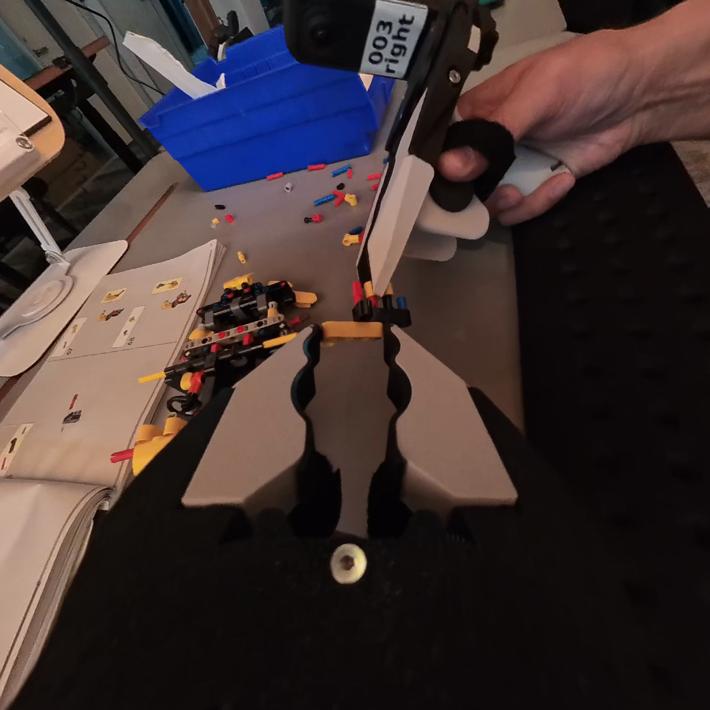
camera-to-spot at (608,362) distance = 14.6 centimeters.
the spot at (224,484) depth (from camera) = 6.6 centimeters.
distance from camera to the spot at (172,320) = 30.1 centimeters.
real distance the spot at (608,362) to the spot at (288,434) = 15.6 centimeters.
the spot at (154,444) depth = 14.3 centimeters.
